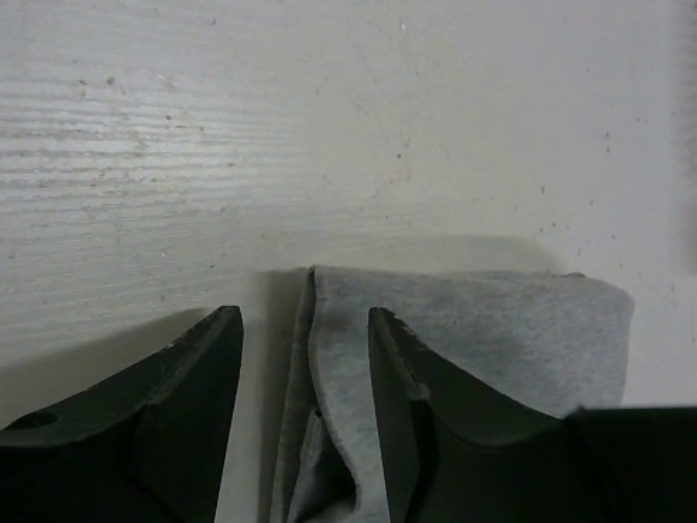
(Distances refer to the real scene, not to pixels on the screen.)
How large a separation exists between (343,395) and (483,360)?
0.205 ft

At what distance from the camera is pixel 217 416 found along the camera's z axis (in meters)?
0.127

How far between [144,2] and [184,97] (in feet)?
0.081

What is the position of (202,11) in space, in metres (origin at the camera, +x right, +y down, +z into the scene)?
(-0.039, -0.067, 0.145)

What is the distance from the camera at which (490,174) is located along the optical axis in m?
0.239

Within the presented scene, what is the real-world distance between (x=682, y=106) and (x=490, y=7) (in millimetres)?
238

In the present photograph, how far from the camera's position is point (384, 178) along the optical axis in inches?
7.67

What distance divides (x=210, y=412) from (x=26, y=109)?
79 mm

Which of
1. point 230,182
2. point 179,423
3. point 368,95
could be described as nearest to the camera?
point 179,423

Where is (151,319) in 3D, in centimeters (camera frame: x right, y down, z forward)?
(-5.1, 1.5, 14.0)

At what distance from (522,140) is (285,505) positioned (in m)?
0.186

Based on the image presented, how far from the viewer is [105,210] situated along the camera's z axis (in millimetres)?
130

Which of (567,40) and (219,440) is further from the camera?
(567,40)

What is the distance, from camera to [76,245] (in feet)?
0.414

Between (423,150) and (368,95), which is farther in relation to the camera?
(423,150)

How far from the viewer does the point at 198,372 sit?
0.353 ft

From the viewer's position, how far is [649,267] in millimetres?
367

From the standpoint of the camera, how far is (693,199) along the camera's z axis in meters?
0.419

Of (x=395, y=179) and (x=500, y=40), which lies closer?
(x=395, y=179)

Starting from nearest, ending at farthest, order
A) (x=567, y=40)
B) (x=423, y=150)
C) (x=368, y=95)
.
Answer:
(x=368, y=95), (x=423, y=150), (x=567, y=40)

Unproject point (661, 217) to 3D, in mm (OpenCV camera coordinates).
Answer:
(209, -29, 376)

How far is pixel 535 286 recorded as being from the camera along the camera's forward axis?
0.214 metres

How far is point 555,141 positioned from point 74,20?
22.5cm
